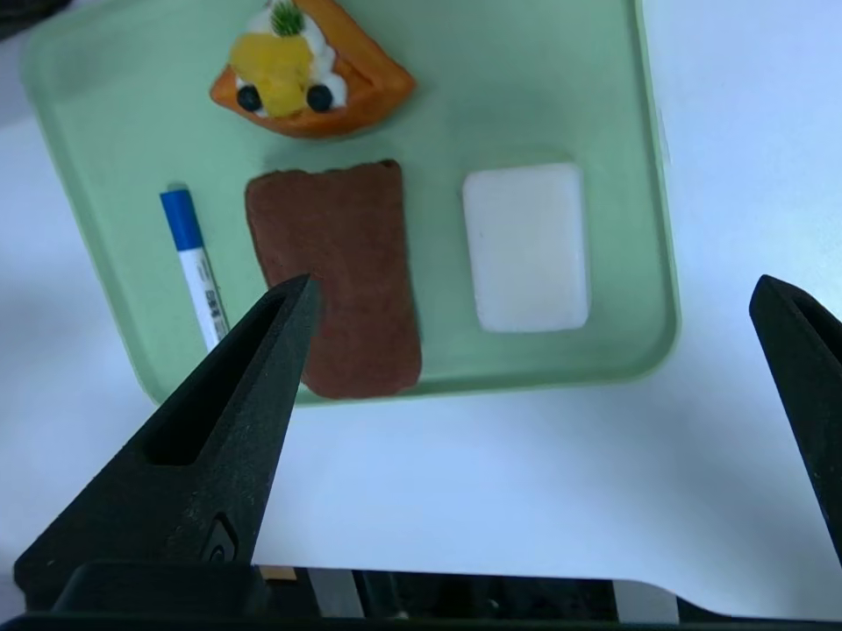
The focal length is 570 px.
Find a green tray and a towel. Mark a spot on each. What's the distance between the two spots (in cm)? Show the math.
Green tray: at (637, 264), depth ≈ 30.1 cm
Towel: at (334, 272), depth ≈ 28.4 cm
Difference across the image ≈ 15.6 cm
Depth difference = 30.1 - 28.4 = 1.7 cm
Straight-line distance = sqrt(difference across the image^2 + depth difference^2) = sqrt(15.6^2 + 1.7^2) = 15.7 cm
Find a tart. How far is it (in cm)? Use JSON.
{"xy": [312, 74], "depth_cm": 27.0}
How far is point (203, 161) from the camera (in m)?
0.359
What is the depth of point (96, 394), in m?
0.457
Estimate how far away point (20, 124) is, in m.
0.397
